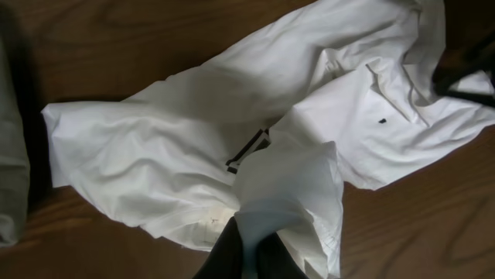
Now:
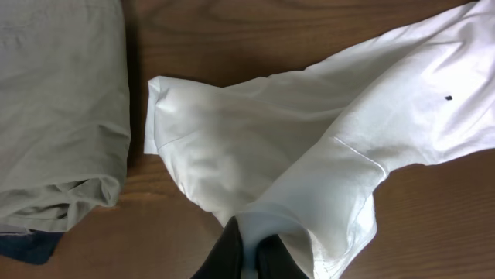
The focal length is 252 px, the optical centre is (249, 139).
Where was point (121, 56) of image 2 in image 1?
[1, 82]
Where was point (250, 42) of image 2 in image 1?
[154, 44]
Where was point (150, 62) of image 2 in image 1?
[50, 82]
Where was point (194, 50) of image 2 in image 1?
[97, 62]
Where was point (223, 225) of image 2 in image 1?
[153, 236]
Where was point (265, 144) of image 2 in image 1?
[184, 145]
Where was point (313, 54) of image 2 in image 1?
[220, 46]
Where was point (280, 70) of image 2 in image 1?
[189, 68]
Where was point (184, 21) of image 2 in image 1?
[81, 33]
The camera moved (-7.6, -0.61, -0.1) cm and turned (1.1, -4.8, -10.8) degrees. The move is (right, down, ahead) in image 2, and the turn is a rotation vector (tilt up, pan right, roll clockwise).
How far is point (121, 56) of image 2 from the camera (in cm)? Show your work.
Match in image 1: (1, 82)
Lens distortion: small
Without the rotation = (1, 82) rotated by (-1.1, 4.8, 10.8) degrees = (54, 51)
Parallax in x = 54 - 121 = -67 px
Pixels from centre = 54 - 249 = -195 px
Depth = (focal length * move right - pixels from centre * move ahead) / parallax = (252 * (-7.6) - (-195) * (-0.1)) / (-67) = (-1915.2 - 19.5) / (-67) = -1934.7 / (-67) = 28.9 cm
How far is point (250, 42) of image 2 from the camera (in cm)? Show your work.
Match in image 1: (154, 44)
Lens distortion: small
Without the rotation = (154, 44) rotated by (-1.1, 4.8, 10.8) degrees = (196, 38)
Parallax in x = 196 - 250 = -54 px
Pixels from centre = 196 - 249 = -53 px
Depth = (focal length * move right - pixels from centre * move ahead) / parallax = (252 * (-7.6) - (-53) * (-0.1)) / (-54) = (-1915.2 - 5.3) / (-54) = -1920.5 / (-54) = 35.6 cm
